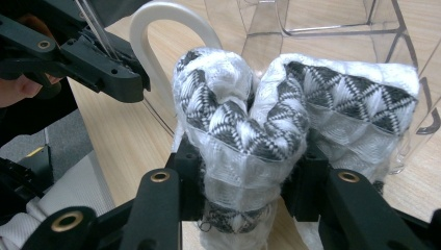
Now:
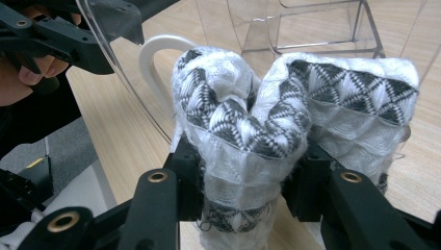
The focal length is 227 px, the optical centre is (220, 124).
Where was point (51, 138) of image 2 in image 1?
[50, 127]
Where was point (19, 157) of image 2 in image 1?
[18, 146]
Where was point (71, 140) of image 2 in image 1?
[70, 129]
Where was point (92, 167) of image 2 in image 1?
[88, 157]
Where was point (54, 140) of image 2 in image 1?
[54, 129]
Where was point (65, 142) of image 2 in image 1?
[64, 131]
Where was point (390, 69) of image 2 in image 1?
moved
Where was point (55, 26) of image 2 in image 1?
moved
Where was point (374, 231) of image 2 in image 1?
on the gripper
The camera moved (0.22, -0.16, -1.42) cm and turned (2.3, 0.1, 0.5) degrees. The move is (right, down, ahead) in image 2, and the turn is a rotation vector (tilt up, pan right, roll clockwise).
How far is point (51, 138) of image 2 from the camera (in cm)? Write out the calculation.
Match in image 1: (50, 127)
Lens distortion: small
Without the rotation = (50, 127) rotated by (-2.3, -0.1, -0.5) degrees = (49, 138)
Parallax in x = 49 - 51 = -2 px, too small to triangulate
Depth by eye ≈ 143.7 cm
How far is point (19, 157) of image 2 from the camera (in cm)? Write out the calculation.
Match in image 1: (18, 146)
Lens distortion: small
Without the rotation = (18, 146) rotated by (-2.3, -0.1, -0.5) degrees = (17, 157)
Parallax in x = 17 - 19 = -2 px, too small to triangulate
Depth by eye ≈ 139.8 cm
